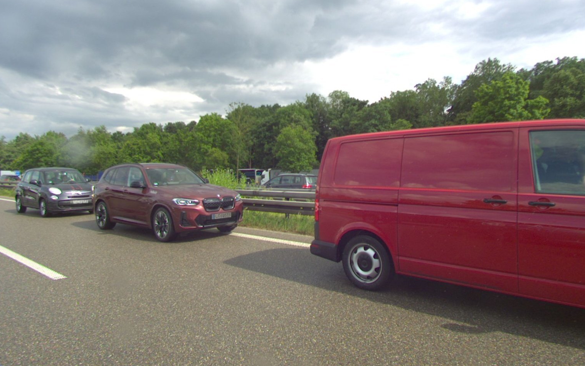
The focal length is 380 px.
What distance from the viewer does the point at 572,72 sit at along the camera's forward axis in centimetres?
4691

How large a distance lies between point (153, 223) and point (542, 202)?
275 inches

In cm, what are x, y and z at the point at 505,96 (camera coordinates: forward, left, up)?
(3136, -1738, 685)

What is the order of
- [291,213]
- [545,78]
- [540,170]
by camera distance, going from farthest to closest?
1. [545,78]
2. [291,213]
3. [540,170]

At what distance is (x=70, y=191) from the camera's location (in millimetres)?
12605

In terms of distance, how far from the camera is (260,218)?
10.1 m

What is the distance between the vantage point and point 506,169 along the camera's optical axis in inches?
146

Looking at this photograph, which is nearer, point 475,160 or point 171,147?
point 475,160

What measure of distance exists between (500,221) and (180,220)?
5748mm

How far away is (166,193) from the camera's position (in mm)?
8061

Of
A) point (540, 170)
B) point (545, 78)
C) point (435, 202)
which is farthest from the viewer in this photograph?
point (545, 78)

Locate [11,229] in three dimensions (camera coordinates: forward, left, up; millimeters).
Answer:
(10396, 7645, -1223)

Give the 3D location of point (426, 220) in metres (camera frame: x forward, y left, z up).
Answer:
(4.09, -1.41, -0.38)

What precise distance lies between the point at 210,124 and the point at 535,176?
59104 millimetres

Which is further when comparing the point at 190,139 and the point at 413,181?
the point at 190,139

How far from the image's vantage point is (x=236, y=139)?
191 feet

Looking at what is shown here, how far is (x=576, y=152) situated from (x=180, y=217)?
644cm

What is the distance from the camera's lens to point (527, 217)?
3540 mm

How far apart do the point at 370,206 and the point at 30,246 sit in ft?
23.7

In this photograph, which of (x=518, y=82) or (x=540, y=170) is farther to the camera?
(x=518, y=82)

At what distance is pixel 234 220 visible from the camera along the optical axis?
8.27 meters

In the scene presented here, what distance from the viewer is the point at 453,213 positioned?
3.97 metres

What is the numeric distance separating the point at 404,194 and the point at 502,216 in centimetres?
101
